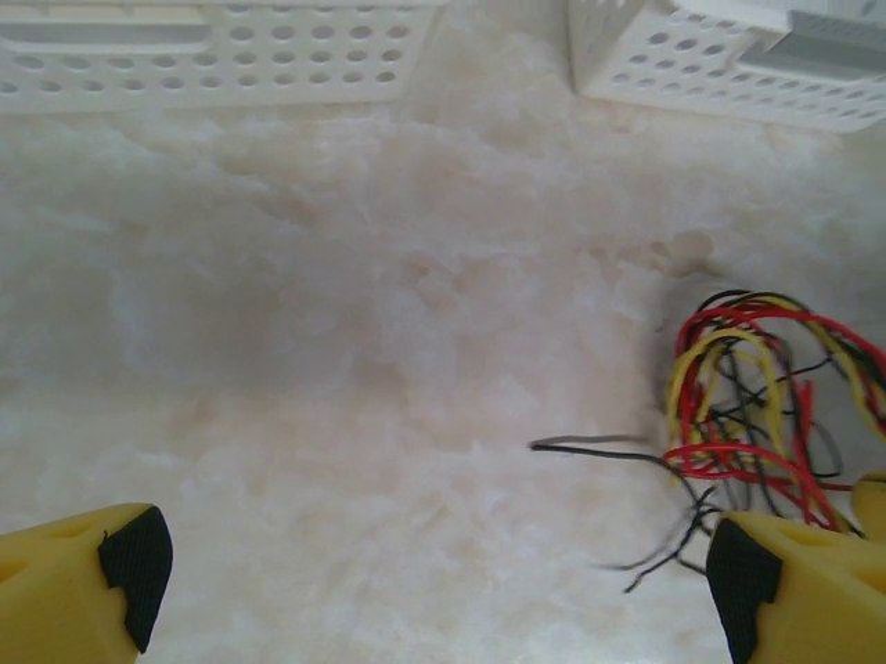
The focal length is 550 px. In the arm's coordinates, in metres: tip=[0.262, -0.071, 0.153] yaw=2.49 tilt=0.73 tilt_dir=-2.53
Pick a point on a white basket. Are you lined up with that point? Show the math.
White basket: at (800, 62)
Going straight down, the gripper lands at: (347, 495)
Offset right in the picture ≈ 0.194 m
Offset up in the picture ≈ 0.194 m
Picture right, in the arm's axes = (cos(yaw), sin(yaw)) = (cos(2.49), sin(2.49)) = (-0.795, 0.606)
Picture up, in the arm's axes = (-sin(yaw), cos(yaw)) = (-0.606, -0.795)
Move = offset right × picture right + offset up × picture up = 0.194 × (-0.795, 0.606) + 0.194 × (-0.606, -0.795) = (-0.272, -0.037) m
Goal = tip + move = (0.262, -0.071) + (-0.272, -0.037) = (-0.010, -0.108) m
Length of the move = √((-0.272)² + (-0.037)²) = 0.275 m
Lined up (within 0.02 m)? 0.275 ≥ 0.02, so no
